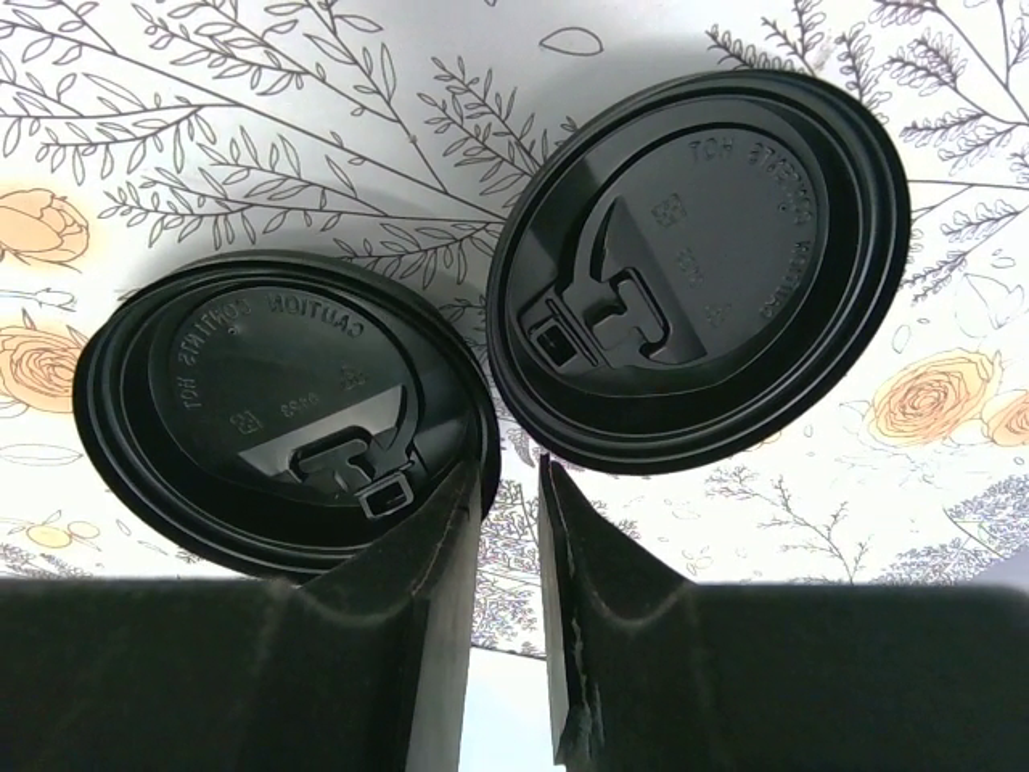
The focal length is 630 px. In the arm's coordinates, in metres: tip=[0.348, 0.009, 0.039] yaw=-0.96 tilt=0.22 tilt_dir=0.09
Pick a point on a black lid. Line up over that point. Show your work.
Black lid: pixel (698, 264)
Going straight down, the gripper lands at: (504, 440)
Error right in the picture ≈ 0.046 m
Error up in the picture ≈ 0.043 m
Picture right, in the arm's axes = (cos(yaw), sin(yaw)) = (cos(-0.96), sin(-0.96)) = (0.574, -0.819)
Picture up, in the arm's axes = (-sin(yaw), cos(yaw)) = (0.819, 0.574)
Move = error right × picture right + error up × picture up = 0.046 × (0.574, -0.819) + 0.043 × (0.819, 0.574) = (0.062, -0.013) m
Target = tip + move = (0.348, 0.009) + (0.062, -0.013) = (0.410, -0.004) m
Distance to move = √(0.062² + (-0.013)²) = 0.063 m
Lined up before the move (within 0.02 m)? 0.063 ≥ 0.02, so no
